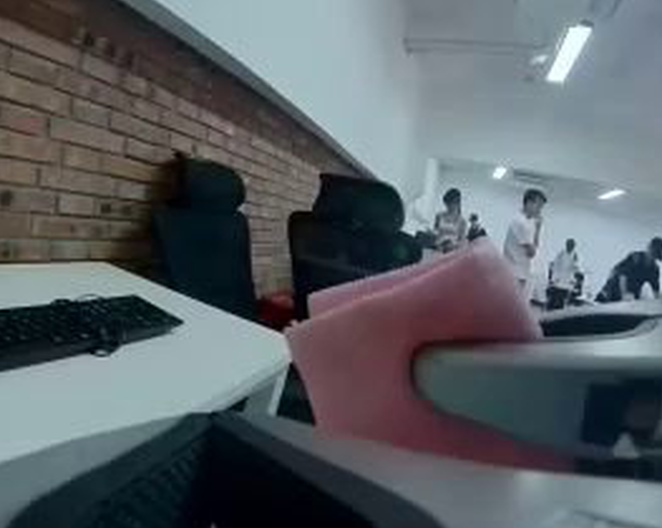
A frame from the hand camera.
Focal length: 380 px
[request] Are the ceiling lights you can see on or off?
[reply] The ceiling lights are on.
[request] The cloth near (403, 353) and point (419, 31): which one is nearer to the camera?
[reply] Between the cloth near (403, 353) and point (419, 31), the one more in the foreground is the cloth near (403, 353).
[request] whether point (144, 96) is farther from the viewer than point (33, 396)
(Y/N)
[reply] Y
[request] How far away does point (552, 121) sit from the point where this was shot?
[reply] Point (552, 121) has a depth from the camera of 409.6 cm.
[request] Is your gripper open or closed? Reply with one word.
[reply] Closed
[request] I'd like to know the distance between the cloth near (403, 353) and point (144, 96).
[reply] Point (144, 96) lies at a distance from the cloth near (403, 353) of about 104.5 cm.
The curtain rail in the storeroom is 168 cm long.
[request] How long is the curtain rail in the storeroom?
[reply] The curtain rail in the storeroom is 168 cm long.
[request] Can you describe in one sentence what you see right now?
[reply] A pink cloth is held up in front of the camera beside a white desk with a black keyboard, with black high-backed chairs, a brick wall and several people in the background.
